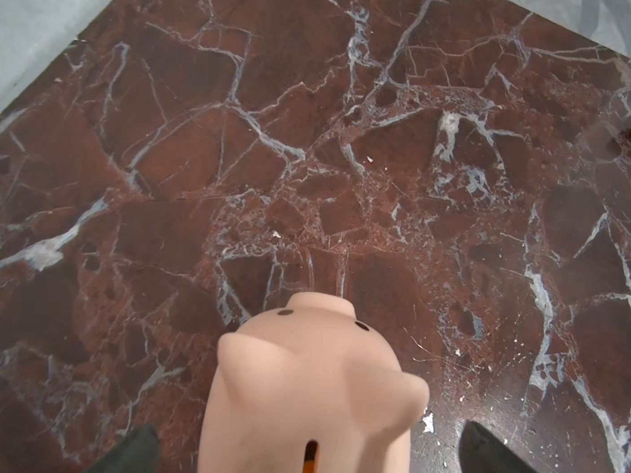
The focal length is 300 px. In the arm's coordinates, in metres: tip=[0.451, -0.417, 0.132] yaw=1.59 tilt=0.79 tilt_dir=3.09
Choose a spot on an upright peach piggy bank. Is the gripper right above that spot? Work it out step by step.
Upright peach piggy bank: pixel (307, 420)
Where the gripper would land: (304, 430)
Error right in the image ~ 0.001 m
Error up in the image ~ 0.004 m
Image right, in the arm's axes = (cos(yaw), sin(yaw)) = (cos(1.59), sin(1.59)) = (-0.019, 1.000)
Image up, in the arm's axes = (-sin(yaw), cos(yaw)) = (-1.000, -0.019)
Move = error right * image right + error up * image up = 0.001 * (-0.019, 1.000) + 0.004 * (-1.000, -0.019) = (-0.004, 0.001) m
Goal = tip + move = (0.451, -0.417) + (-0.004, 0.001) = (0.447, -0.416) m
Distance to move = sqrt((-0.004)**2 + 0.001**2) = 0.004 m
Lined up (within 0.02 m)? 0.004 < 0.02, so yes
